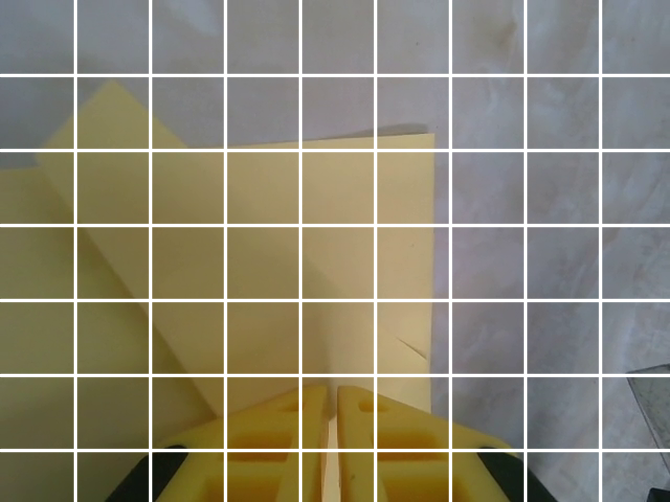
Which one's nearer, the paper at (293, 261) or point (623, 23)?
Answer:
the paper at (293, 261)
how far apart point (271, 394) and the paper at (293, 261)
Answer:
2.8 cm
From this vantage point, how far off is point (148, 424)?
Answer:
7.0 cm
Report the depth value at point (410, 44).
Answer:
8.8 cm
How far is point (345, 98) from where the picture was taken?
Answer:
8.1 cm
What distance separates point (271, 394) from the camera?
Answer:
8.4 cm
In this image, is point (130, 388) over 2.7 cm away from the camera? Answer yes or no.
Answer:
yes
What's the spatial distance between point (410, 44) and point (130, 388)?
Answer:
8.6 cm
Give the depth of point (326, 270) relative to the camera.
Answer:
8.6 cm
